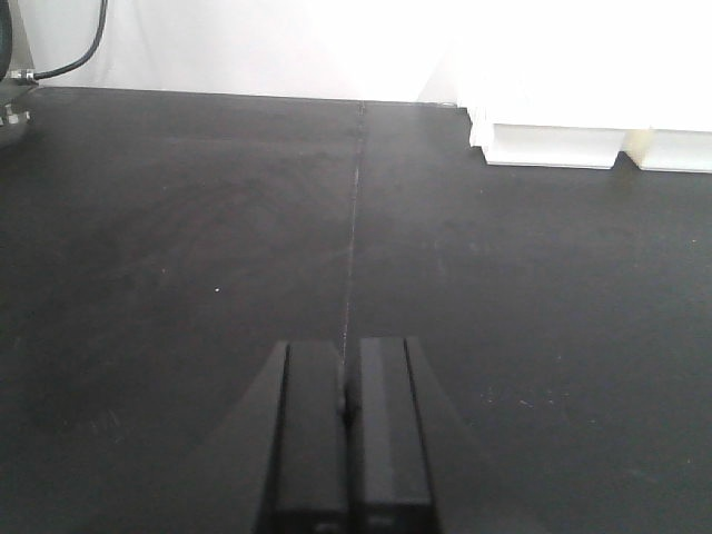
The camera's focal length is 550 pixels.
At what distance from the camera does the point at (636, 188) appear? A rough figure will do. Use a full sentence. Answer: The camera's distance to the point at (636, 188) comes out to 55 cm.
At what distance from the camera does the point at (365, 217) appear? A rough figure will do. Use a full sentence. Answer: The camera's distance to the point at (365, 217) comes out to 49 cm.
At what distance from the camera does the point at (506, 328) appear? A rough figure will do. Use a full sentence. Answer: The camera's distance to the point at (506, 328) comes out to 37 cm.
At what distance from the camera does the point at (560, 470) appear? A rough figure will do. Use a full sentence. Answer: The camera's distance to the point at (560, 470) comes out to 28 cm.
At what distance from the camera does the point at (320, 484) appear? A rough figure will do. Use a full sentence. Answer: The camera's distance to the point at (320, 484) comes out to 8 cm.
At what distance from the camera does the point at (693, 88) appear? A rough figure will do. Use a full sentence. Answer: The camera's distance to the point at (693, 88) comes out to 71 cm.
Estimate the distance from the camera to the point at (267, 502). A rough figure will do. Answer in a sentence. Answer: Looking through the camera, the point at (267, 502) is about 7 cm away.
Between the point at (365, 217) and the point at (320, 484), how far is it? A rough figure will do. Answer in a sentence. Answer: The vector from the point at (320, 484) to the point at (365, 217) has a length of 42 cm.
